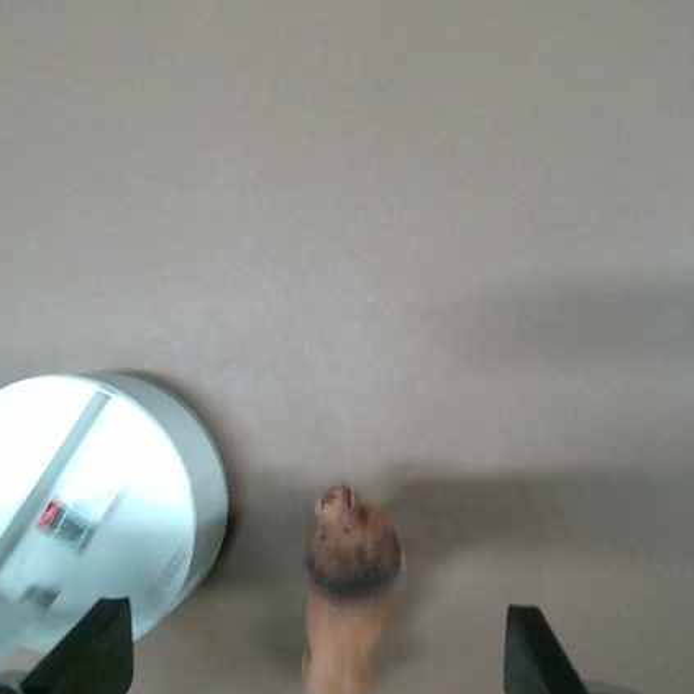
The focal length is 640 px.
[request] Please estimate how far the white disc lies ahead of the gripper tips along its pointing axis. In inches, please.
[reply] About 4.2 inches.
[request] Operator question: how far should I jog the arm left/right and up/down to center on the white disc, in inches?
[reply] 4.3 inches left and 0.5 inches up in the end effector's frame.
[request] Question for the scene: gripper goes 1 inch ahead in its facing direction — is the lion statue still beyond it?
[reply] yes
